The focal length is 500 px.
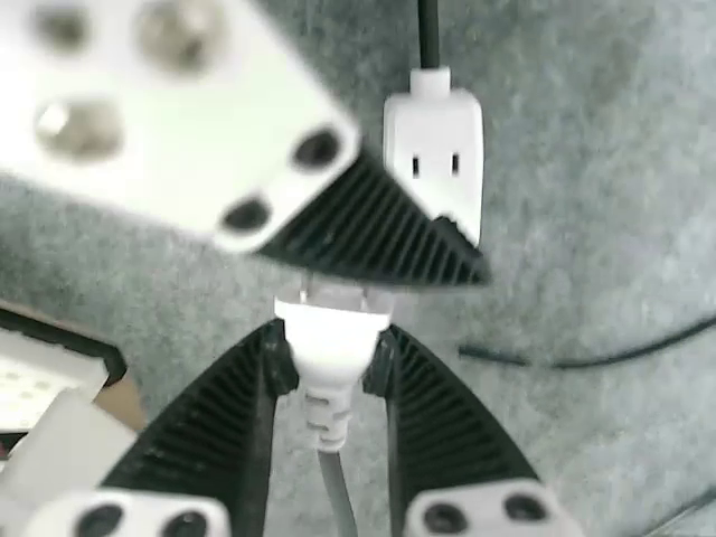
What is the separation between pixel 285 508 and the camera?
0.243 metres

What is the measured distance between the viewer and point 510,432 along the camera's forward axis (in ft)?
0.753

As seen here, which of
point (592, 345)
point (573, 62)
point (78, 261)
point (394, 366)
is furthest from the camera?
point (592, 345)

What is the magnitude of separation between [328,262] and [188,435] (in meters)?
0.040

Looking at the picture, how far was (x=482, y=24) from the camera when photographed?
0.158m

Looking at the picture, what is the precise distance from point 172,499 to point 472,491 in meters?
0.045

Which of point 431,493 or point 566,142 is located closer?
point 431,493

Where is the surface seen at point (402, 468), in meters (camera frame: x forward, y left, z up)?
(0.086, -0.006, -0.034)

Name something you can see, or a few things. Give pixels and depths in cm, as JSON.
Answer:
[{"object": "white two-prong plug", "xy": [332, 319], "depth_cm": 10.9}, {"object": "white outlet socket", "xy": [434, 157], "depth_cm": 16.1}]

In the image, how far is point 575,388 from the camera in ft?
0.721

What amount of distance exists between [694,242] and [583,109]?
0.071m

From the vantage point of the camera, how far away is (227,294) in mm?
195

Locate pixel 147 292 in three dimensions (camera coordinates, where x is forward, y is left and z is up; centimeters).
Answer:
(19.4, 8.5, -0.9)

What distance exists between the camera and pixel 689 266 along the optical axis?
0.644ft

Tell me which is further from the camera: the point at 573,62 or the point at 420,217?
the point at 573,62

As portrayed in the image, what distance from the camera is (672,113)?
17.1 centimetres

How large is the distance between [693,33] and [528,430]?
16.6cm

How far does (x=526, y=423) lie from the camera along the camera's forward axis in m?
0.227
